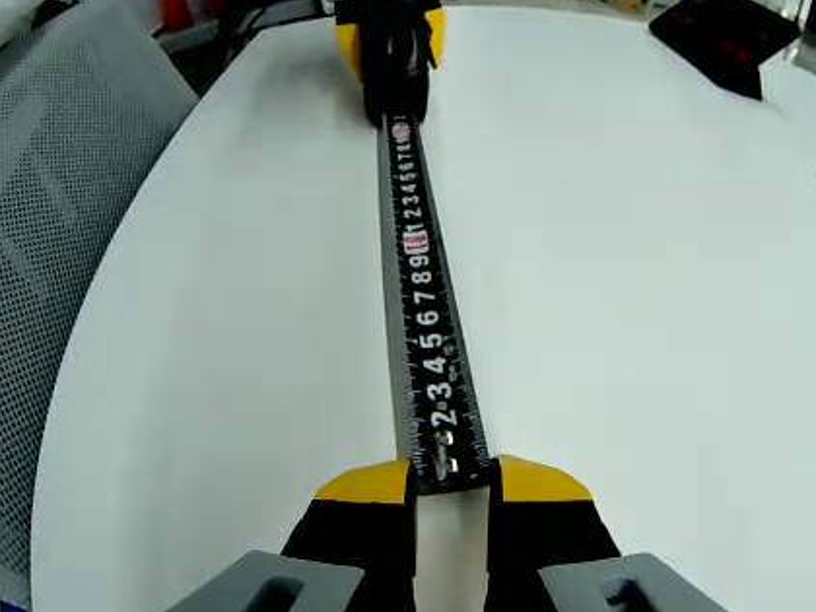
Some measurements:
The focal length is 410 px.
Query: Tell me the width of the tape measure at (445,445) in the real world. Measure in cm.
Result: 2.6 centimeters.
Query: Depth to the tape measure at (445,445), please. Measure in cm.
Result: 11.7 centimeters.
